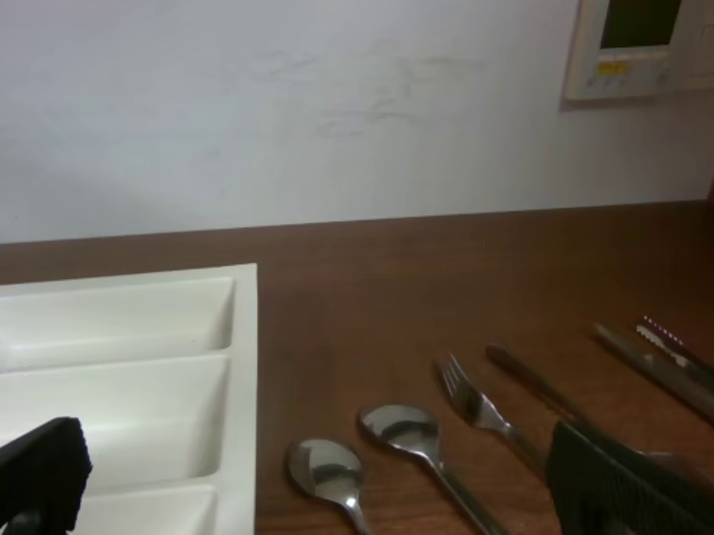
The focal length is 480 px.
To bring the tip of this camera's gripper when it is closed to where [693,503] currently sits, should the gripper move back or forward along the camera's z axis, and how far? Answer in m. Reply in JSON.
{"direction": "back", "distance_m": 0.028}

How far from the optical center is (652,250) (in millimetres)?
554

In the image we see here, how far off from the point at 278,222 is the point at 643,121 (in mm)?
461

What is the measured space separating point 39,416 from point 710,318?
0.538 m

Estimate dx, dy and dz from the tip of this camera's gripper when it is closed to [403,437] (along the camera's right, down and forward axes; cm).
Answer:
(3.9, 7.4, 21.8)

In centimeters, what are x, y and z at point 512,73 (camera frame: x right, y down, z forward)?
(17.5, -22.1, 56.4)

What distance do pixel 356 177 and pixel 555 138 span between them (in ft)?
0.809

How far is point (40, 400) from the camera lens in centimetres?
30.3

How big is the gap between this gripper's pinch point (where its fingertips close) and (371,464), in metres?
0.224

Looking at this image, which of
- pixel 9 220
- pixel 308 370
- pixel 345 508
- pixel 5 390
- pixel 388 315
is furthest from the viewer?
pixel 9 220

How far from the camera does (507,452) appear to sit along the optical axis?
311 mm

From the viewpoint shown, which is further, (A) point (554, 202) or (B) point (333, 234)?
(A) point (554, 202)

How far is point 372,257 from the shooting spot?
0.540 m

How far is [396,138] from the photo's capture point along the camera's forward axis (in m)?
0.583

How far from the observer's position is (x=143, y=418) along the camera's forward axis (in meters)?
0.320

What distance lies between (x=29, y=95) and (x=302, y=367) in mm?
438

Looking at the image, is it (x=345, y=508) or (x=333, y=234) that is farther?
(x=333, y=234)

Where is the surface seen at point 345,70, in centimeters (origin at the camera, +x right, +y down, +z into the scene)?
(-1.3, -22.0, 53.7)

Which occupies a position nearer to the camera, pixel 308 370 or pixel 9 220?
pixel 308 370

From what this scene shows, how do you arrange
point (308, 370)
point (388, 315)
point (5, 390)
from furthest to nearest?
1. point (388, 315)
2. point (308, 370)
3. point (5, 390)

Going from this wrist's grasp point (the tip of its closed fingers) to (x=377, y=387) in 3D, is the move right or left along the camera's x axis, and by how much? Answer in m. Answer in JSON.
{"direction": "right", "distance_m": 0.023}

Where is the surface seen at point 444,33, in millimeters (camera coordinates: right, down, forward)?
(94, -255, 533)

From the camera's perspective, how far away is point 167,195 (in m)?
0.578

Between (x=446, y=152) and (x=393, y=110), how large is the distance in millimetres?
86

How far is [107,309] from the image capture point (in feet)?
1.286

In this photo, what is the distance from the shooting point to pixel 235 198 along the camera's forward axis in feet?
1.943

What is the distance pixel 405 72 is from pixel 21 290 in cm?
44.5
